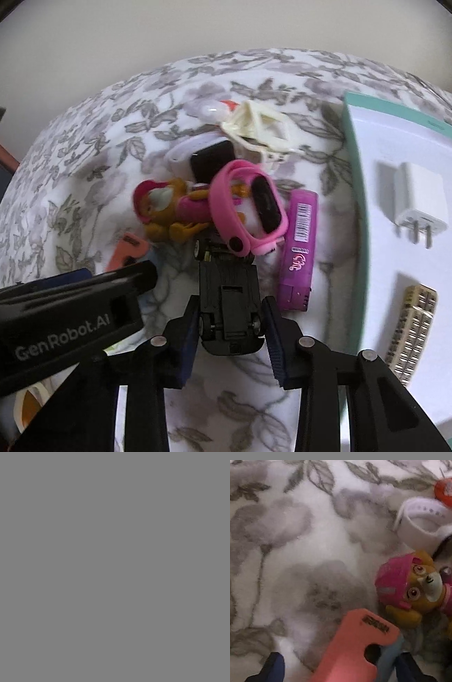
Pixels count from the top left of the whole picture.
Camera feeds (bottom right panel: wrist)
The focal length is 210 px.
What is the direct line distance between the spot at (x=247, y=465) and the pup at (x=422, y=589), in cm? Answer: 18.3 centimetres
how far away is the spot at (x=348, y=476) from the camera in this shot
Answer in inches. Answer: 6.7 inches
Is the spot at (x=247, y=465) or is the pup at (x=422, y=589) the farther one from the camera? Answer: The spot at (x=247, y=465)
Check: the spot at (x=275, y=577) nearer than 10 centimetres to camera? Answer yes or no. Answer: No
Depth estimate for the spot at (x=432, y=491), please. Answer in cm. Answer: 17.7 centimetres
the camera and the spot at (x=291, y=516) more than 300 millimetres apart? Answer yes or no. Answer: No
